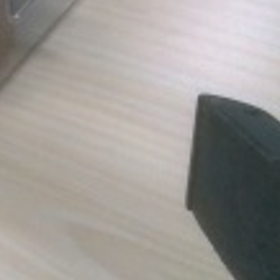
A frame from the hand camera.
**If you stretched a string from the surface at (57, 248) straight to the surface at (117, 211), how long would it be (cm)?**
3.4 cm

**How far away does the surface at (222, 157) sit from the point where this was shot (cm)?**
9.6 cm

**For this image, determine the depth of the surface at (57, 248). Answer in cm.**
24.6 cm

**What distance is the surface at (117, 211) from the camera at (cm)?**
26.5 cm

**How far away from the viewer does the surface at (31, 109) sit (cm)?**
30.1 cm

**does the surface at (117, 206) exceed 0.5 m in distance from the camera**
no

